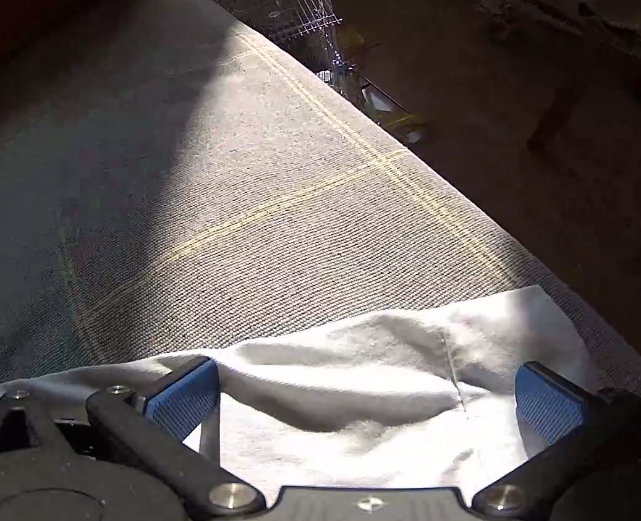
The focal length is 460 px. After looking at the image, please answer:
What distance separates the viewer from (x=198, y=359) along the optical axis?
12.3cm

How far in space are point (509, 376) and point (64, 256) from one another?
7.96 inches

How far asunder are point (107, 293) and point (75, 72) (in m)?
0.228

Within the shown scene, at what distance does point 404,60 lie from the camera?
1031 millimetres

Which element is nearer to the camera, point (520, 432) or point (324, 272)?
point (520, 432)

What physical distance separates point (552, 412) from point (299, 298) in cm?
10.2

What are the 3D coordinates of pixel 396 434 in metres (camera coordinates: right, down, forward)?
(0.024, 0.056, 0.140)

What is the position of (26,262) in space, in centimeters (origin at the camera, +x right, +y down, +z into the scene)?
(-15.3, 0.1, 20.4)

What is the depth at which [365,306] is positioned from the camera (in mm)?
173

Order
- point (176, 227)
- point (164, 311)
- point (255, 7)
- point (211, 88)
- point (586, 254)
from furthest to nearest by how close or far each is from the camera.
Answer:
point (255, 7) → point (586, 254) → point (211, 88) → point (176, 227) → point (164, 311)

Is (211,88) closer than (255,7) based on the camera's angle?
Yes

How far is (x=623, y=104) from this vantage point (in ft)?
2.745

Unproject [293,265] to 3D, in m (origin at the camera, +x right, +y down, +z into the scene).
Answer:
(-0.011, 0.002, 0.184)

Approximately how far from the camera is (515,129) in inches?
33.79

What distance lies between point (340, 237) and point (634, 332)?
0.658 m

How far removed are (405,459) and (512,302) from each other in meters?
0.074

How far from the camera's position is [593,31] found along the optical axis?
415mm

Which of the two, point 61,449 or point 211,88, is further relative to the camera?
point 211,88

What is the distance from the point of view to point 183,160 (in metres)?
0.224

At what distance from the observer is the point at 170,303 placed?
0.577 feet

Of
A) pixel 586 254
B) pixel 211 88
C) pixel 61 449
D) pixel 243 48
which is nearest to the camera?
pixel 61 449

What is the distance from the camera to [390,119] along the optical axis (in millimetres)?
932

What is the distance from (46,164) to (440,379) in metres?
0.252
